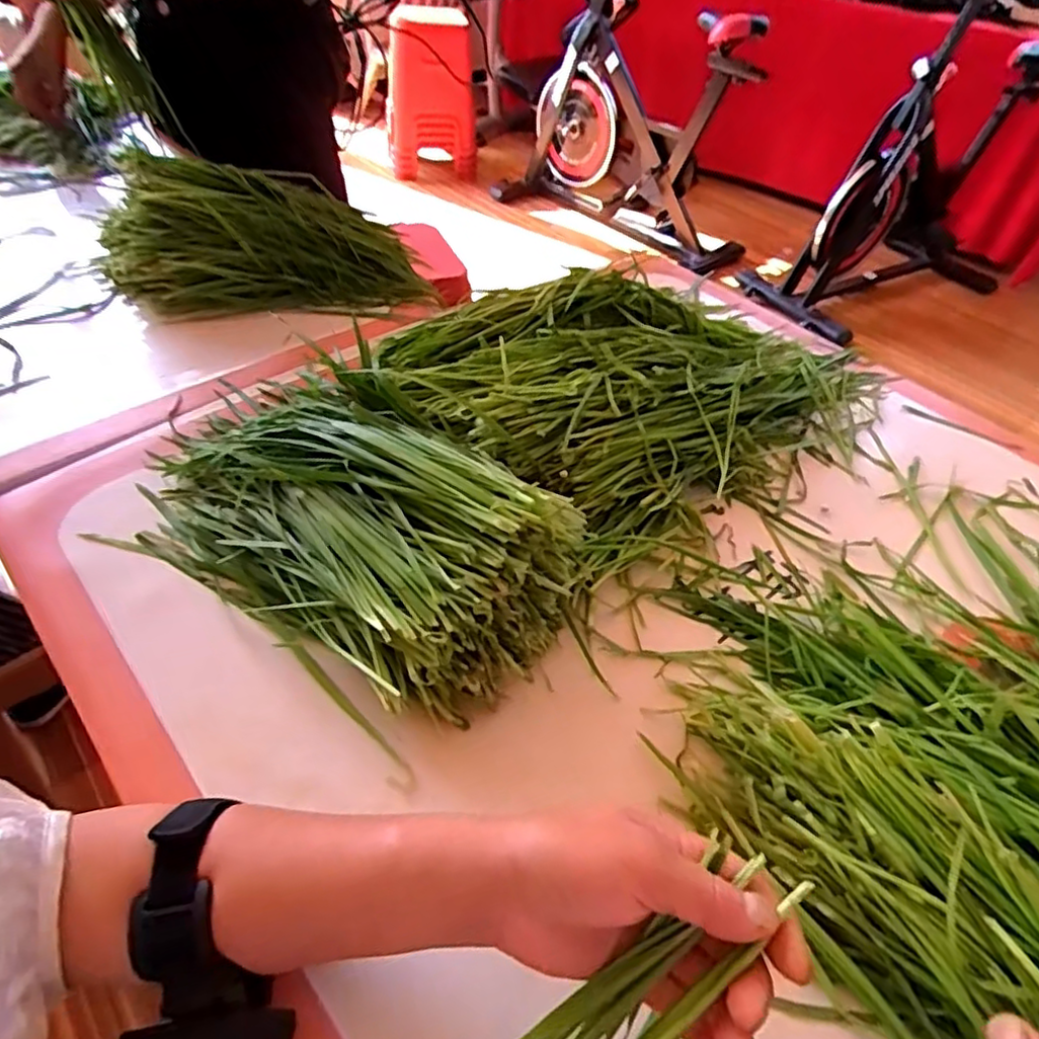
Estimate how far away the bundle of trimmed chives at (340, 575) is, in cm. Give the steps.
Edges: (175, 432), (520, 675)
True span: about 29.3 cm
Apparent span = sqrt((520 - 175)^2 + (675 - 432)^2) = 422 px
Focal length: about 660 px
Distance = focal length * true span / apparent span = 660 * 29.3 / 422 = 45.8 cm
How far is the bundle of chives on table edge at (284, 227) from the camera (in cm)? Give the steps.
Edges: (100, 235), (438, 296)
True span: about 37.3 cm
Apparent span = sqrt((438 - 100)^2 + (296 - 235)^2) = 343 px
Distance = focal length * true span / apparent span = 660 * 37.3 / 343 = 71.8 cm
